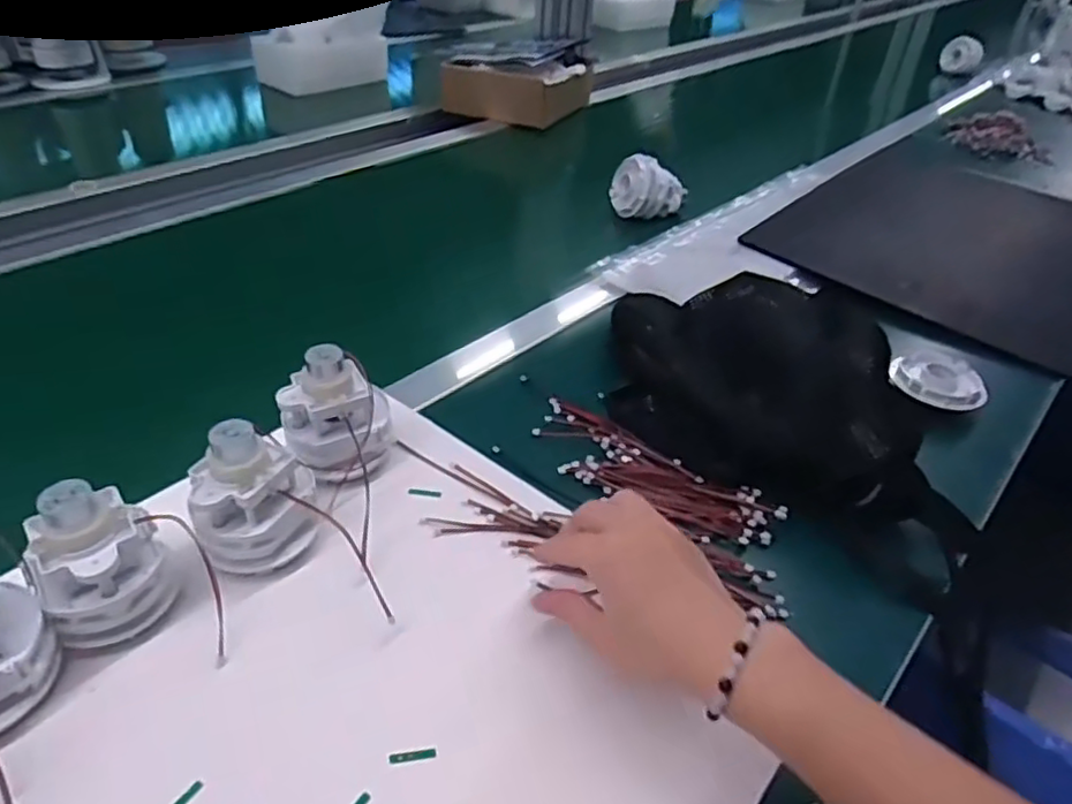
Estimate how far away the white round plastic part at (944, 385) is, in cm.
55.8
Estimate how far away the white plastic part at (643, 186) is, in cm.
82.4
